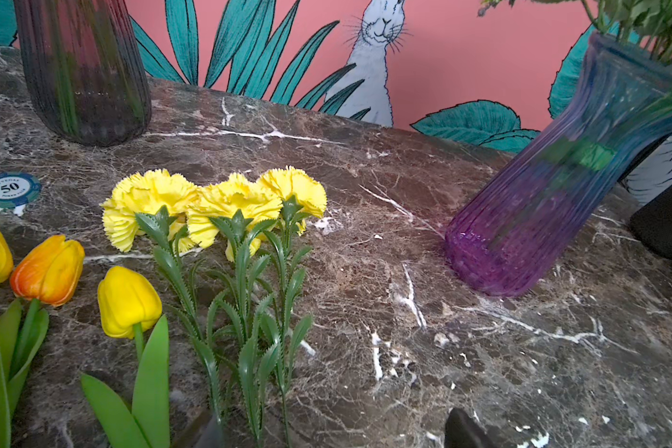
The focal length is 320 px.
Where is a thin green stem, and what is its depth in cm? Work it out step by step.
Pixel: (138, 327)
Opposite edges: (137, 323), (140, 357)
Apparent span = √((140 - 137)² + (357 - 323)²) = 34 px
Real span ≈ 2.1 cm
Depth = focal length · real span / apparent span = 320 · 2.1 / 34 = 19.8 cm
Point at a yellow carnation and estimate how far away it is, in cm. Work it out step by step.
Pixel: (234, 196)
Opposite edges: (187, 224), (268, 189)
Apparent span = √((268 - 187)² + (224 - 189)²) = 88 px
Real span ≈ 6.9 cm
Depth = focal length · real span / apparent span = 320 · 6.9 / 88 = 25.1 cm
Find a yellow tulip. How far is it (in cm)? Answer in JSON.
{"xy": [129, 299], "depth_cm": 20.4}
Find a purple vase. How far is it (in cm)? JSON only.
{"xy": [517, 225], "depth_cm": 29.9}
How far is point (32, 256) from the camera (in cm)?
20.4
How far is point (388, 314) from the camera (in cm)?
30.0
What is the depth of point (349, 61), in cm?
51.2
